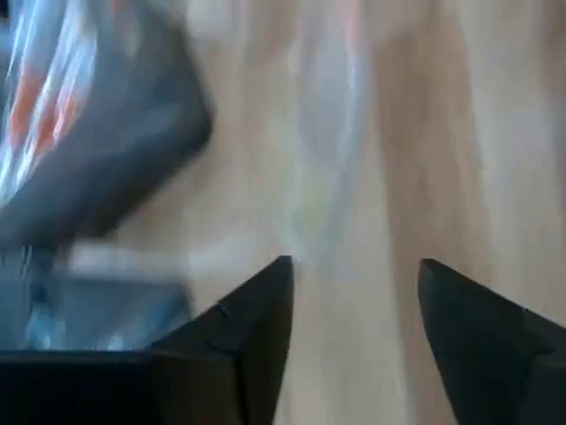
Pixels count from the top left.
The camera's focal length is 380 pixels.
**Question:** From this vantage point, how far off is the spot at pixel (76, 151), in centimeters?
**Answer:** About 25.1 centimeters.

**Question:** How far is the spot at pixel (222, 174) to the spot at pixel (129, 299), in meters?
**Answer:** About 0.111 meters.

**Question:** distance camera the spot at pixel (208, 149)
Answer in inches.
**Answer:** About 10.2 inches.

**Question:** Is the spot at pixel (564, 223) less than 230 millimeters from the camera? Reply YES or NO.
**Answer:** YES.

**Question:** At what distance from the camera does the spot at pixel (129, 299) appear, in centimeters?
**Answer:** About 27.3 centimeters.

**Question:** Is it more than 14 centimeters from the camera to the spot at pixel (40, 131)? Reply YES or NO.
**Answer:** YES.

